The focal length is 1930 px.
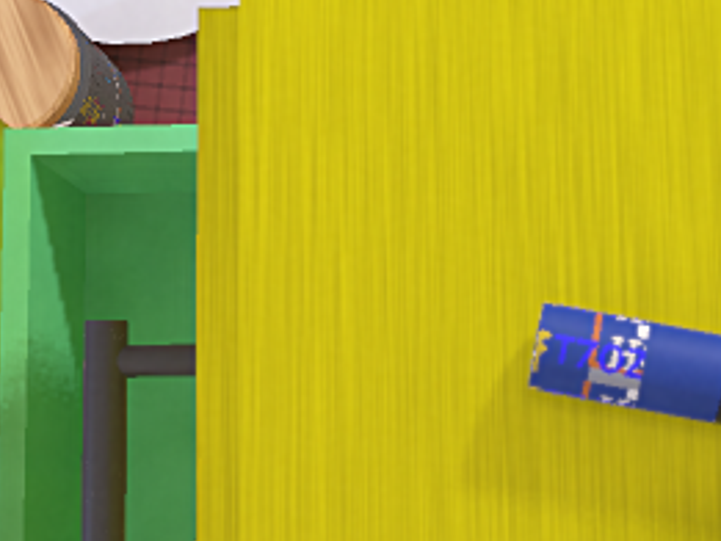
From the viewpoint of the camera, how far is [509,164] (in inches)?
16.43

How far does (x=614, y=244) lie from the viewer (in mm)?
414

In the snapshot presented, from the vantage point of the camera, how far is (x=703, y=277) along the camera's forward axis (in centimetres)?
41.1

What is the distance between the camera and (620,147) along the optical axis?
0.416 meters

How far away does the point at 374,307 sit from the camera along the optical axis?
1.365 ft

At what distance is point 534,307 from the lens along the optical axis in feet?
1.356

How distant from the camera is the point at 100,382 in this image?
1.567ft

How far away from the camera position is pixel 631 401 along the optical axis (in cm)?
39.6

